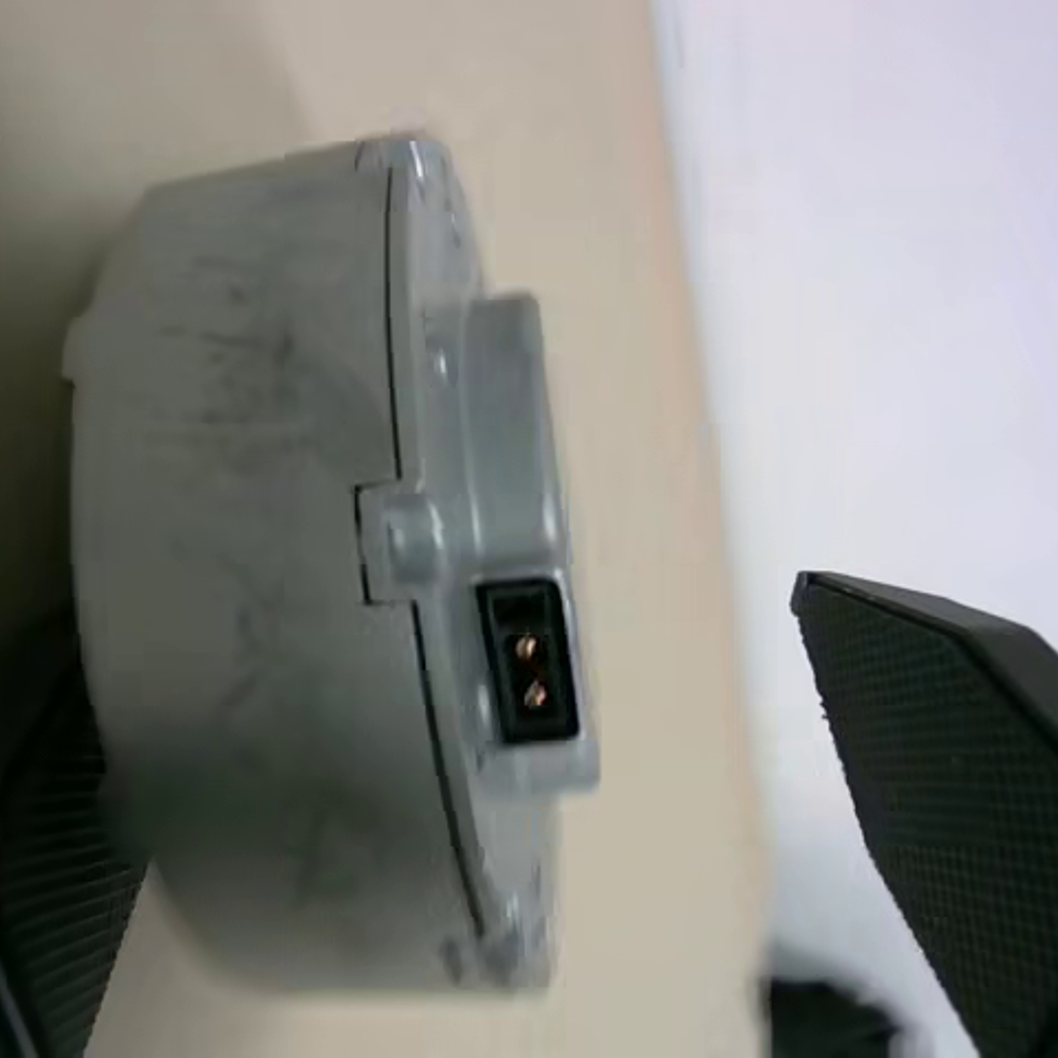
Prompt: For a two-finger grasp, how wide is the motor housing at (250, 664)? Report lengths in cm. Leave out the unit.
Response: 3.9

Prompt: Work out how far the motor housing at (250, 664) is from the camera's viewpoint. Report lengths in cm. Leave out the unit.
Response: 6.3

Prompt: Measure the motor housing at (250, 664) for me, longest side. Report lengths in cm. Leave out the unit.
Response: 7.4

